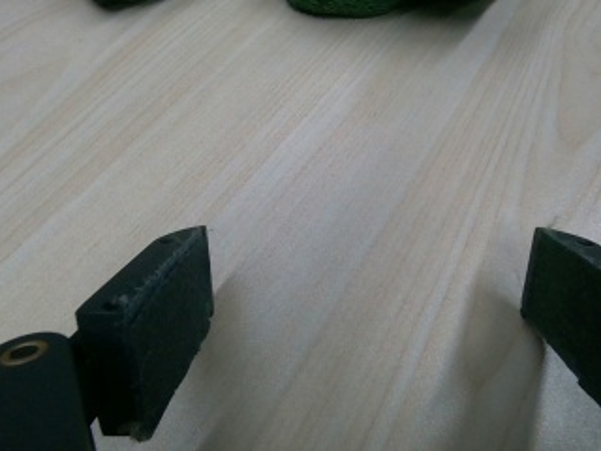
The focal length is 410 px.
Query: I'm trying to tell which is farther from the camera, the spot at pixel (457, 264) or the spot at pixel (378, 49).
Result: The spot at pixel (378, 49).
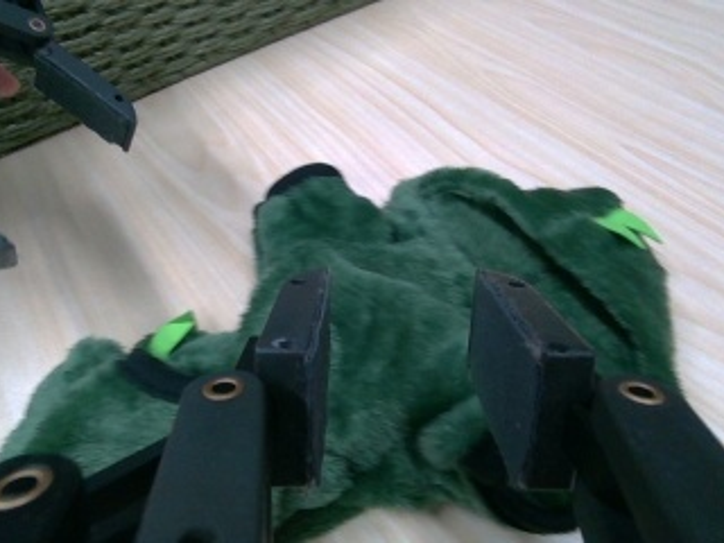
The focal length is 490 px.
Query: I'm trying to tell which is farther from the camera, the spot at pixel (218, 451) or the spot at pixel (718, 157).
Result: The spot at pixel (718, 157).
